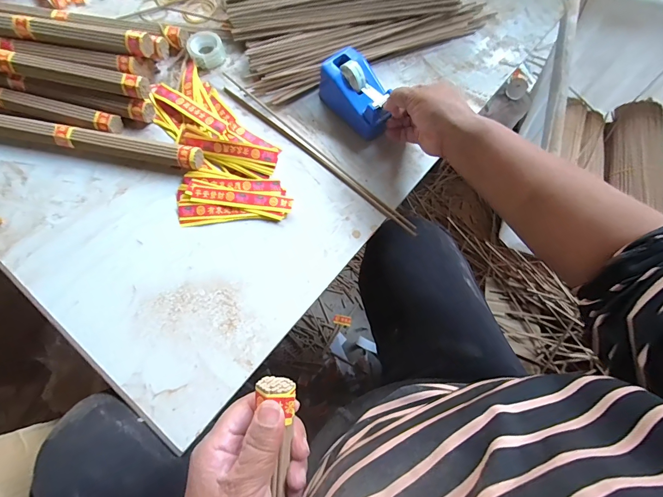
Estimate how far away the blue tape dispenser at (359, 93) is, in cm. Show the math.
Edge pixels: (326, 59), (384, 131)
Real span ≈ 11.4 cm
Span in pixels = √((384 − 326)² + (131 − 59)²) = 92 px
Focal length ≈ 350 px
Distance from the camera = focal length × real span / span in pixels = 350 × 11.4 / 92 = 43.4 cm
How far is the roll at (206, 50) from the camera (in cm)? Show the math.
Edge pixels: (186, 50), (225, 50)
Real span ≈ 5.2 cm
Span in pixels = 225 − 186 = 39 px
Distance from the camera = focal length × real span / span in pixels = 350 × 5.2 / 39 = 46.7 cm
